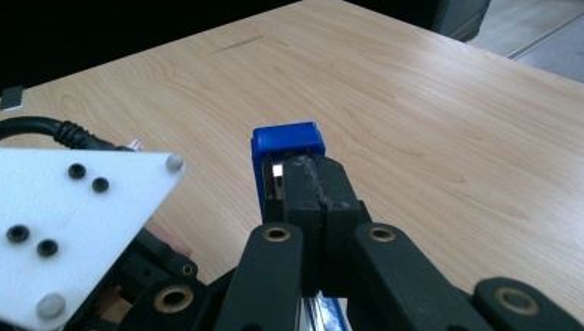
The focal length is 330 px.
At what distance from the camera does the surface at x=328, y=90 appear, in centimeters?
37.7cm
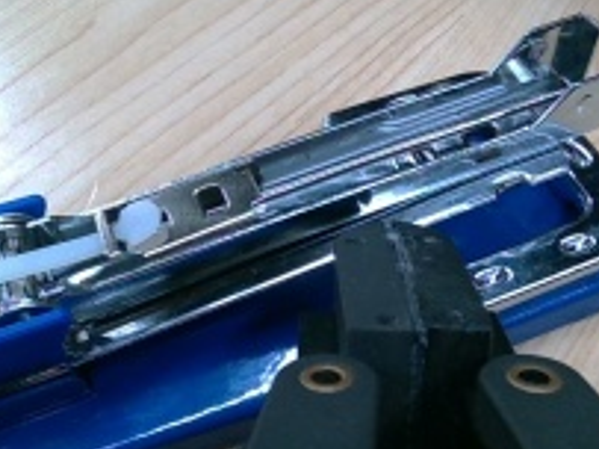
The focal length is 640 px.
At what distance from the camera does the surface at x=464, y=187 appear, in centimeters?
11.3cm
